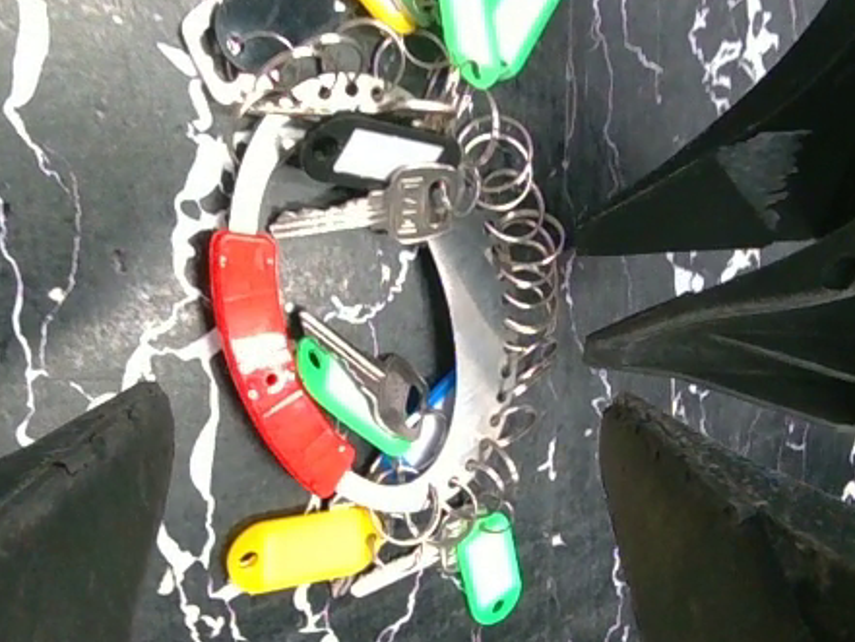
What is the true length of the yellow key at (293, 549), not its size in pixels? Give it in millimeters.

47 millimeters

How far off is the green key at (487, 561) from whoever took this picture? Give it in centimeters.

29.1 centimeters

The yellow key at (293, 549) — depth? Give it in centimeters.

24.3 centimeters

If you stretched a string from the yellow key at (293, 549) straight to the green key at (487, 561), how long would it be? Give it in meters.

0.080 meters

